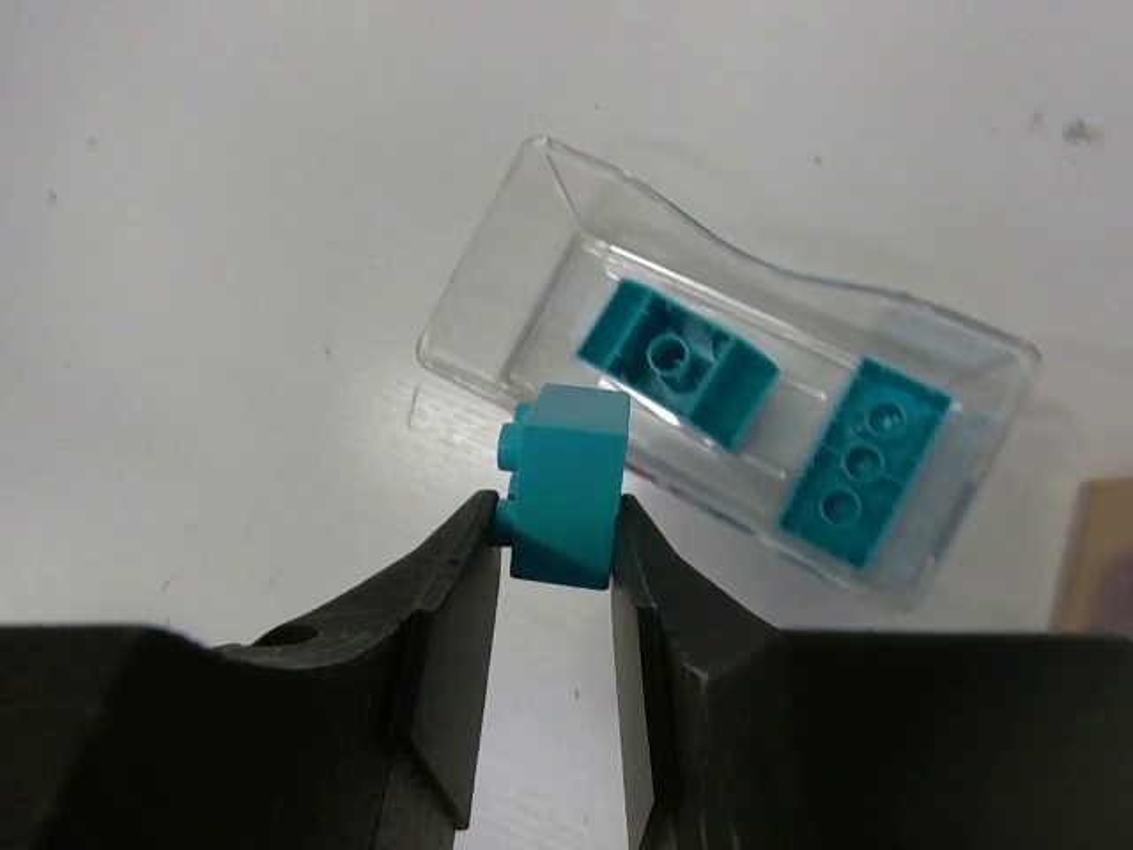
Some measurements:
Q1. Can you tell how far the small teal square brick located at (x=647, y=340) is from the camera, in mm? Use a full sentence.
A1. The camera sees the small teal square brick located at (x=647, y=340) at a depth of 224 mm.

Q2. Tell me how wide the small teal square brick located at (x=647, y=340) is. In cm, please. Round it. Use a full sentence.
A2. The physical width of the small teal square brick located at (x=647, y=340) comes out to 3 cm.

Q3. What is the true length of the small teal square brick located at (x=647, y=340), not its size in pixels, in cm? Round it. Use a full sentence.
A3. In real life, the small teal square brick located at (x=647, y=340) is about 6 cm long.

